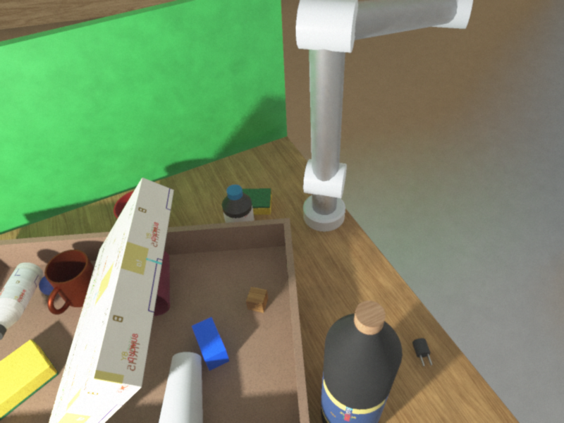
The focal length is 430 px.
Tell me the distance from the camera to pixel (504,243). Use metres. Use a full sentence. Judging by eye, pixel (504,243) is 1.768 meters from the camera.
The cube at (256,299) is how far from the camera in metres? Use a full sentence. The z-distance from the camera to the cube at (256,299) is 0.772 meters.
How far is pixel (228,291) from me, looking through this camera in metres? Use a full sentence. From the lens, pixel (228,291) is about 0.822 meters away.
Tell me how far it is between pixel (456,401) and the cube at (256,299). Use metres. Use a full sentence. The Euclidean distance from pixel (456,401) to the cube at (256,299) measures 0.359 meters.
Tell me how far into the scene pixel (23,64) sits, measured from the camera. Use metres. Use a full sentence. Relative to the camera, pixel (23,64) sits at a depth of 0.769 meters.
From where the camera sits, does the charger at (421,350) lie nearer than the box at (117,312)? no
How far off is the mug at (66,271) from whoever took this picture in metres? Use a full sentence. The photo places the mug at (66,271) at a depth of 0.830 meters.
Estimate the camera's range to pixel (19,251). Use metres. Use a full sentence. The photo places pixel (19,251) at a depth of 0.849 meters.
